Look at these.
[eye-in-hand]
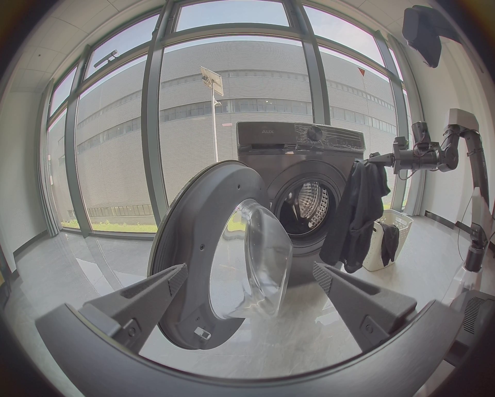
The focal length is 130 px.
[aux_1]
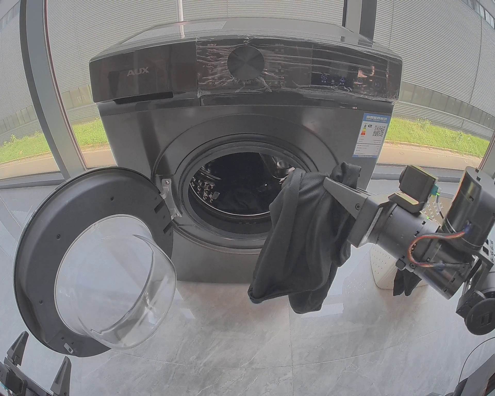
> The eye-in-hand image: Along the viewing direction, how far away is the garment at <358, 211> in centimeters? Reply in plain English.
It's about 31 centimeters away.
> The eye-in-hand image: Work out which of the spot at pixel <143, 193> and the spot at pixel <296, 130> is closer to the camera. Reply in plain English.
Looks like the spot at pixel <296, 130>.
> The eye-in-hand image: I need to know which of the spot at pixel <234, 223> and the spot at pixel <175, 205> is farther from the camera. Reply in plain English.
The spot at pixel <234, 223> is further.
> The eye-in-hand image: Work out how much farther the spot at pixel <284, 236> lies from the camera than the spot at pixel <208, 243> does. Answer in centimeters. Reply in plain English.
Around 18 centimeters deeper.
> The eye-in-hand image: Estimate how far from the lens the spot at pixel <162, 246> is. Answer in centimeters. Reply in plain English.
The spot at pixel <162, 246> sits about 13 centimeters away.
